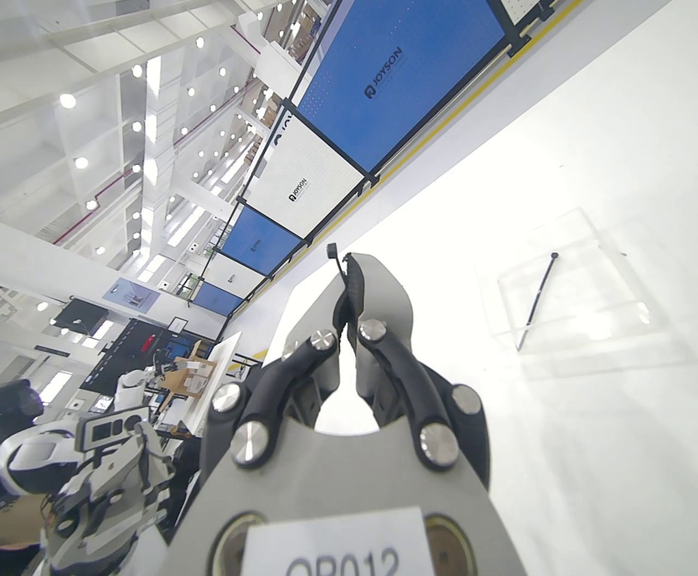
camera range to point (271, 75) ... 14.8 ft
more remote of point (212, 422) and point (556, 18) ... Point (556, 18)
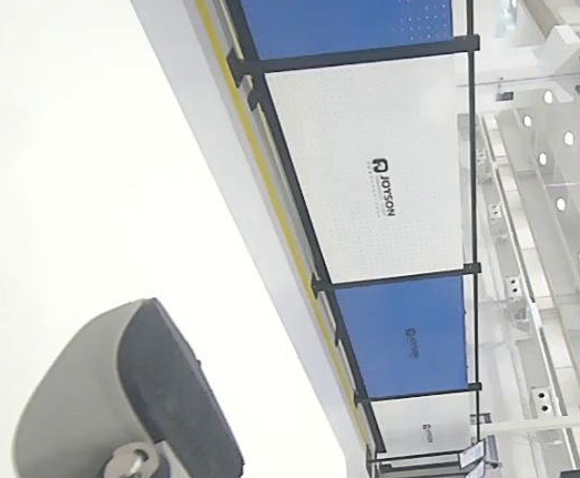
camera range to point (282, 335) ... 2.3 ft
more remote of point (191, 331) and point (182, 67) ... Point (182, 67)
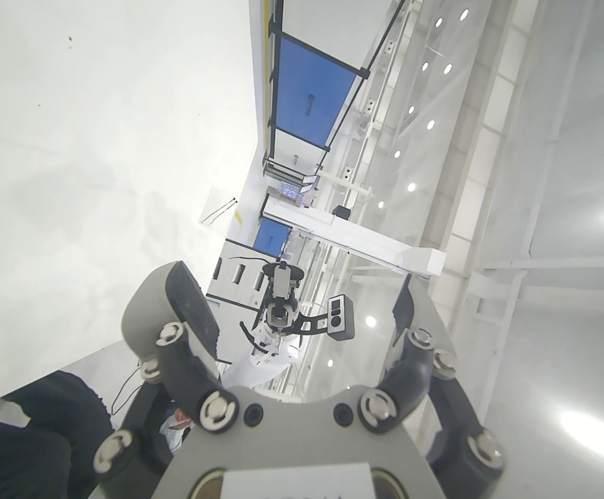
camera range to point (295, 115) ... 8.5 ft
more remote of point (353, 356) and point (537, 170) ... Point (353, 356)
